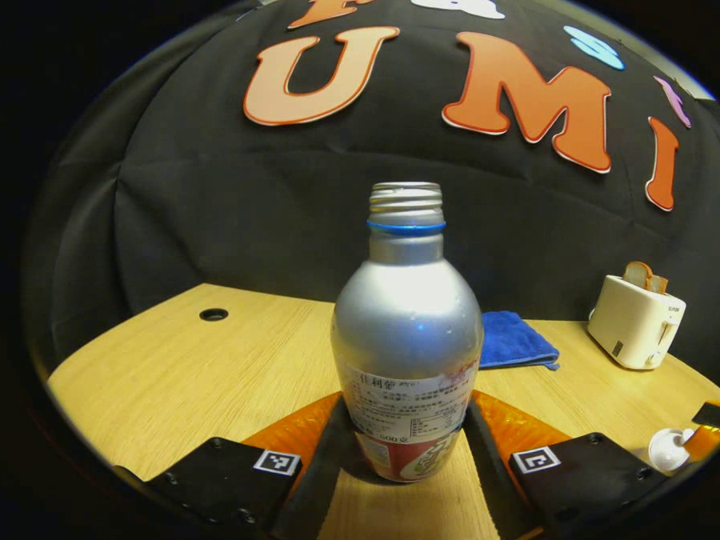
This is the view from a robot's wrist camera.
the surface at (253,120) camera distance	386 mm.
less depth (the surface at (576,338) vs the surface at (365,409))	The surface at (365,409).
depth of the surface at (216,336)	335 mm.
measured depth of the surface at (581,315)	455 mm.
